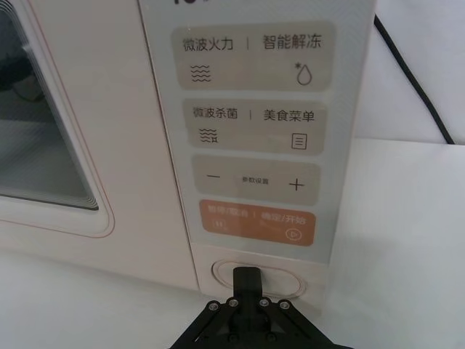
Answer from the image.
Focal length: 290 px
Looking through the camera, the button is about 16.9 cm away.
Taking its longest dimension, the orange key measures about 5.8 cm.
The orange key lies at roughly 14.5 cm from the camera.
